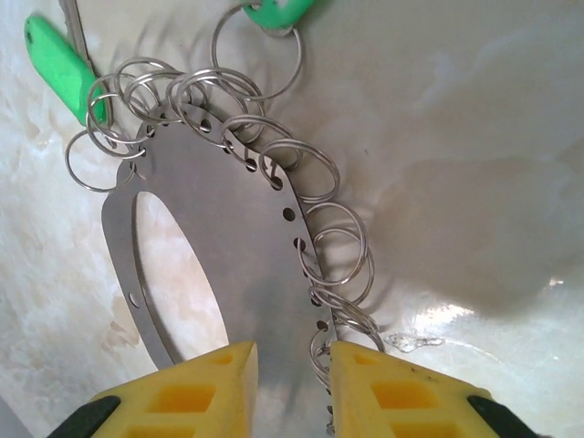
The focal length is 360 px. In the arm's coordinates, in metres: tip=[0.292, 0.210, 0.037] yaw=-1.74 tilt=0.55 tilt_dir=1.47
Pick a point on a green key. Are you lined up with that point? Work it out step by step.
Green key: pixel (57, 63)
Spot straight below the gripper: (336, 302)
Gap right in the image ≈ -0.113 m
Gap up in the image ≈ 0.066 m
Image right, in the arm's axes = (cos(yaw), sin(yaw)) = (cos(-1.74), sin(-1.74)) = (-0.168, -0.986)
Image up, in the arm's axes = (-sin(yaw), cos(yaw)) = (0.986, -0.168)
Move = gap right × image right + gap up × image up = -0.113 × (-0.168, -0.986) + 0.066 × (0.986, -0.168) = (0.084, 0.100) m
Goal = tip + move = (0.292, 0.210) + (0.084, 0.100) = (0.376, 0.310) m
Length of the move = √(0.084² + 0.100²) = 0.131 m
Lined up (within 0.02 m)? 0.131 ≥ 0.02, so no
